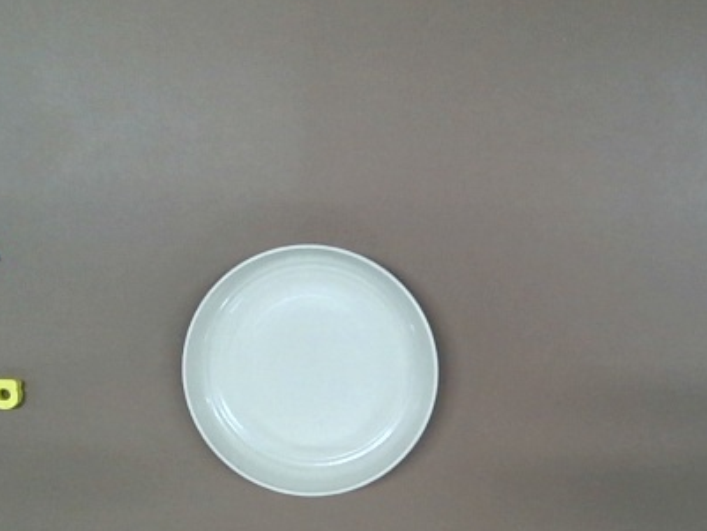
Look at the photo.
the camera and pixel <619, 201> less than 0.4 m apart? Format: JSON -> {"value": false}
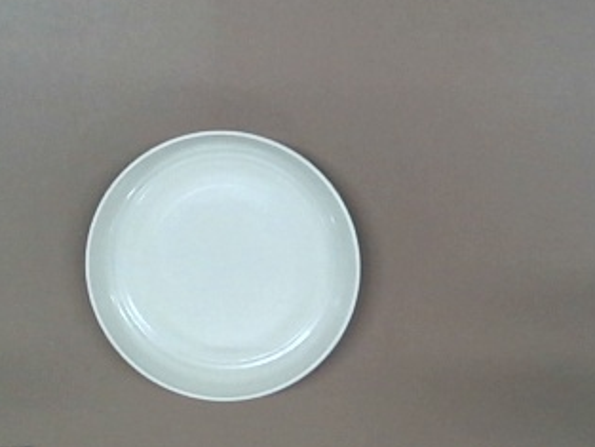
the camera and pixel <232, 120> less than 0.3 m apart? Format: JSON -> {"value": false}
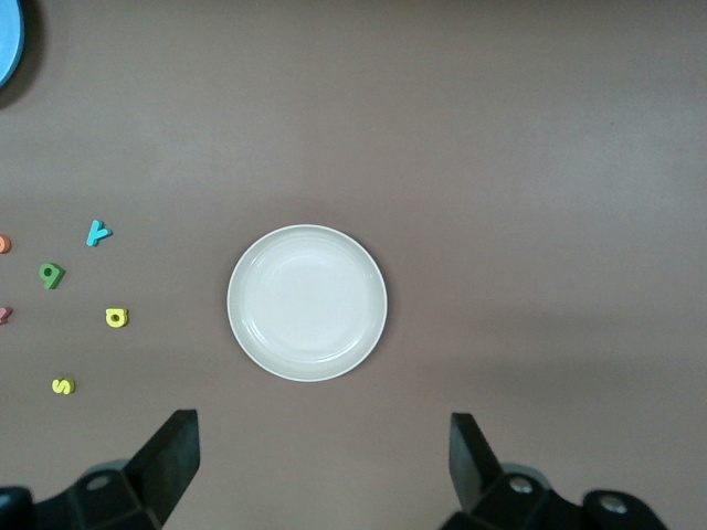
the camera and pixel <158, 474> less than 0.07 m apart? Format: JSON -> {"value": false}
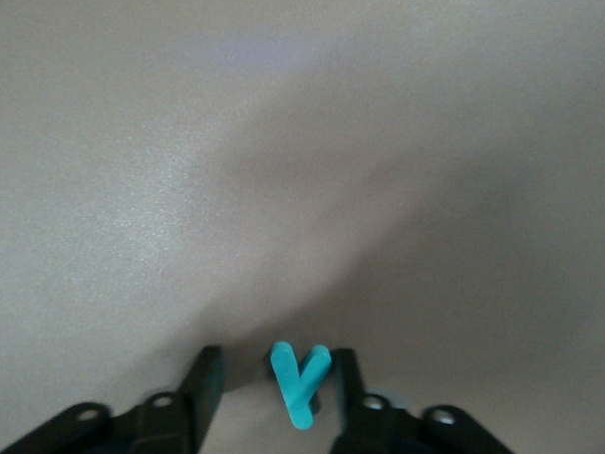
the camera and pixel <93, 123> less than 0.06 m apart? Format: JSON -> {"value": false}
